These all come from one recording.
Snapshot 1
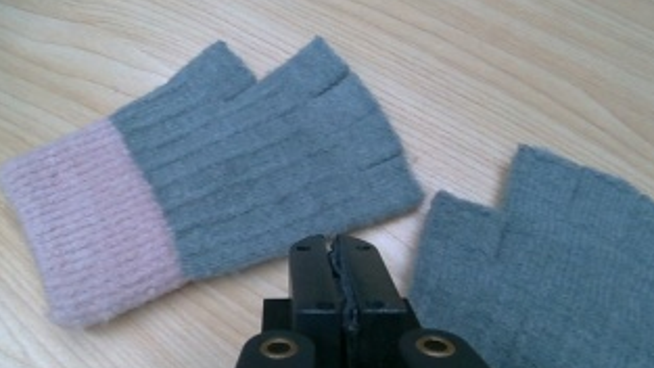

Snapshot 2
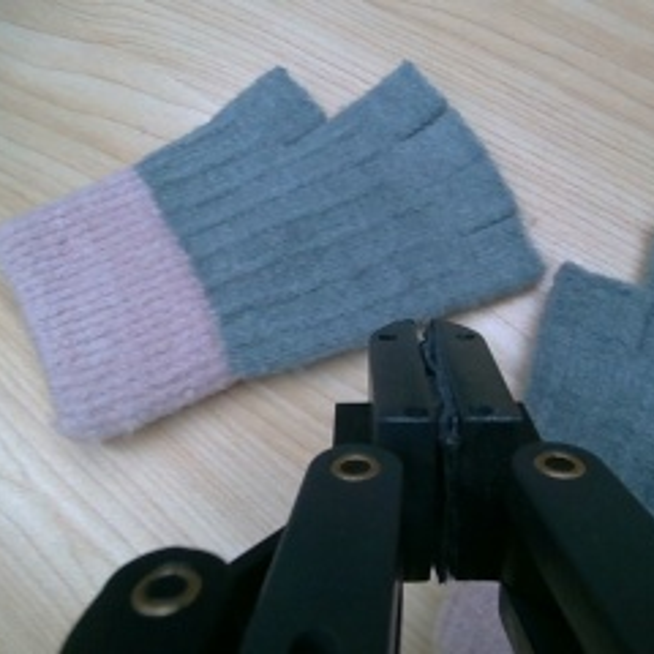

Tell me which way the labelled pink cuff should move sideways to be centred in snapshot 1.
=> Right
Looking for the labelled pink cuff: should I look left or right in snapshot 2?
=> Left
